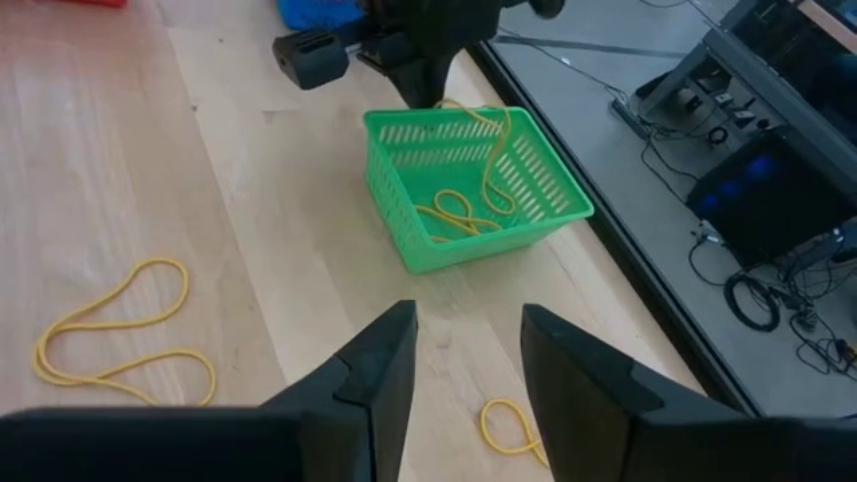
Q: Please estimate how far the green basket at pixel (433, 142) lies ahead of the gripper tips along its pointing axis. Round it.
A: I'd say 25cm.
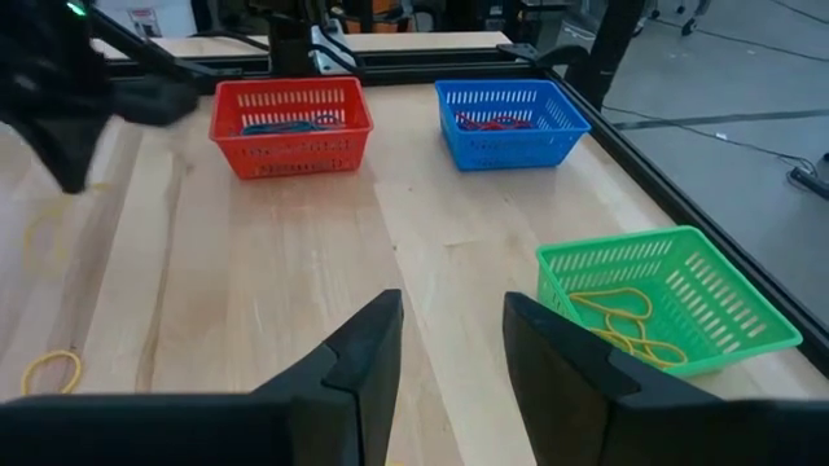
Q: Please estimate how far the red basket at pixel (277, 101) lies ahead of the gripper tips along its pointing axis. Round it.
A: I'd say 40cm.
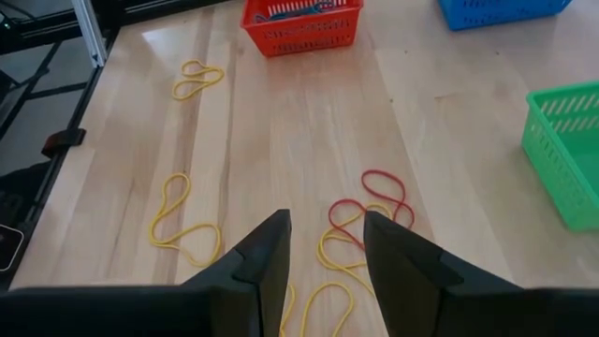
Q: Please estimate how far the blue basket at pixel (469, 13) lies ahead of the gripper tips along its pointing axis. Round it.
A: I'd say 30cm.
